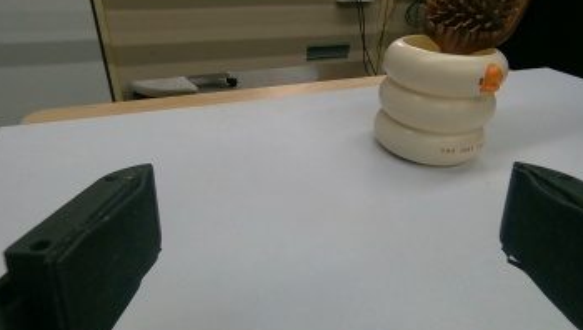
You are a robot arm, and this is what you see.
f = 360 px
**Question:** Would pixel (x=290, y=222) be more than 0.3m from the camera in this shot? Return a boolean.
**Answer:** false

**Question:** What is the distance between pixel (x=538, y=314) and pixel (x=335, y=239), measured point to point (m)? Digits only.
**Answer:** 0.118

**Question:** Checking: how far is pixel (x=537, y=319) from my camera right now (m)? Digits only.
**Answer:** 0.195

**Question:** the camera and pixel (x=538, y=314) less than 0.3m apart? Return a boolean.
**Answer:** true

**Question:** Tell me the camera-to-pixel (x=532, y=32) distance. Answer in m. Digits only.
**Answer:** 1.132

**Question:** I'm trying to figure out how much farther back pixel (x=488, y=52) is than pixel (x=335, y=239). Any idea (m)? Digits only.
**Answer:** 0.062

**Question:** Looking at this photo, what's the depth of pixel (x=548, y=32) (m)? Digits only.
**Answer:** 1.073

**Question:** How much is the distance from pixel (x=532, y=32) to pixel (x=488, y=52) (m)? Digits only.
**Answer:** 1.072

